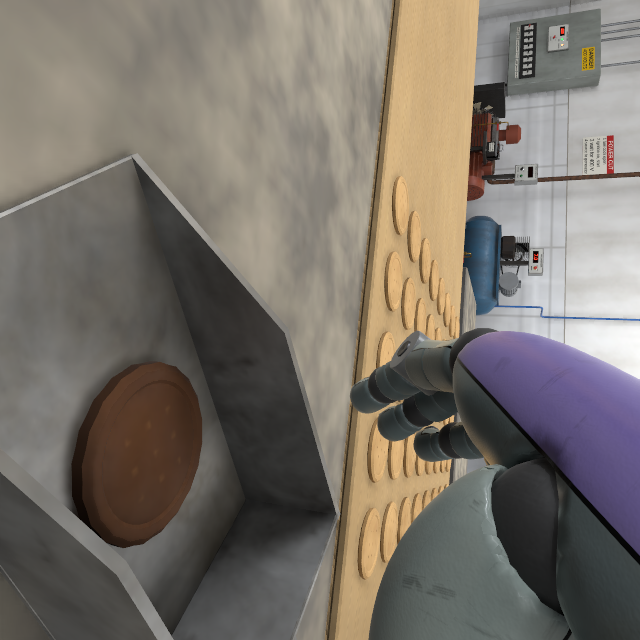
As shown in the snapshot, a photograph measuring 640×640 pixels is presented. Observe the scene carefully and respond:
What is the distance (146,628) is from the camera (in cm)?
11.1

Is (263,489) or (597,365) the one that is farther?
(263,489)

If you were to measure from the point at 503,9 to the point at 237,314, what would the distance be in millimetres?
7934

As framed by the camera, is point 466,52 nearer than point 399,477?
No

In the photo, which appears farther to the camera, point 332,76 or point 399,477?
point 399,477

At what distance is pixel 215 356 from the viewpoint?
0.612 feet

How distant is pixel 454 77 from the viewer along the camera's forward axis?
84.0 cm

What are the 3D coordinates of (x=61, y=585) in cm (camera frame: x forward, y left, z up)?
(11.4, 5.6, -5.8)

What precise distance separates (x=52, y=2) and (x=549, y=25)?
7.589 meters

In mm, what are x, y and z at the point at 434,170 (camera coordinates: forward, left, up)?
(687, -150, 196)

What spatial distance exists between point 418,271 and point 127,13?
0.483 metres

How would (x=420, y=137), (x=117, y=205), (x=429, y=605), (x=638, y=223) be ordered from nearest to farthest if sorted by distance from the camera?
(x=429, y=605), (x=117, y=205), (x=420, y=137), (x=638, y=223)

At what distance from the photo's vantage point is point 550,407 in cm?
8.4

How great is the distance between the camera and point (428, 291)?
67.5 cm

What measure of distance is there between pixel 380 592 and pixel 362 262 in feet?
1.036

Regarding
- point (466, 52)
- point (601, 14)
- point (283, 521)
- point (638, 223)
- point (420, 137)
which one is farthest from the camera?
point (601, 14)

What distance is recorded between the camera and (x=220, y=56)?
0.663ft

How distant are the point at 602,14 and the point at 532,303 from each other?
3.698 m

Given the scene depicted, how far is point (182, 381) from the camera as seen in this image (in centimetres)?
17.1

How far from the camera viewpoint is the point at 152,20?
6.50 inches

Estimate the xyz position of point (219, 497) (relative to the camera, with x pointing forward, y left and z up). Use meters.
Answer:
(0.207, 0.040, -0.070)

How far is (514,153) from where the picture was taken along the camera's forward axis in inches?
245.68

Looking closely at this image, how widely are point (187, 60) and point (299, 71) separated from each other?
0.340ft
